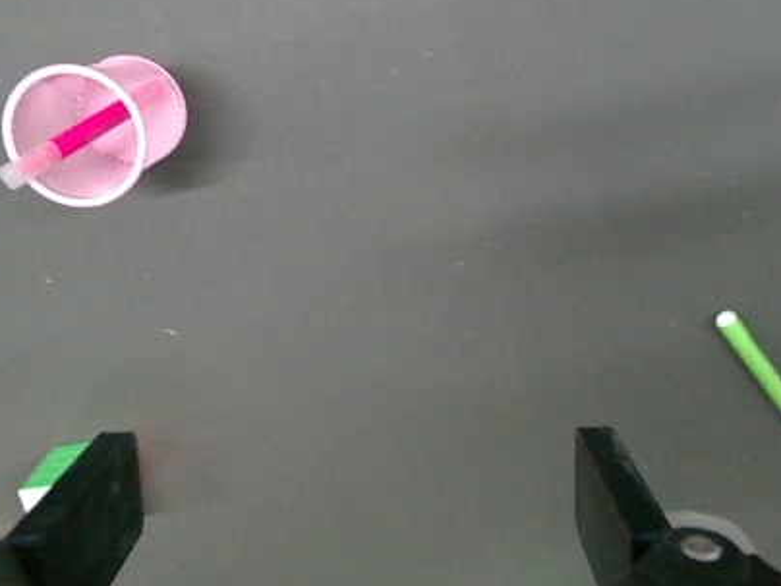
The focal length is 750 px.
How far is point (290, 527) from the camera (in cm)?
65.6
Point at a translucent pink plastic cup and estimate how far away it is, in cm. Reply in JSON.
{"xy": [60, 99], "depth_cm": 49.7}
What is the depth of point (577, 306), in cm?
59.2
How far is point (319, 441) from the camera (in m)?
0.632
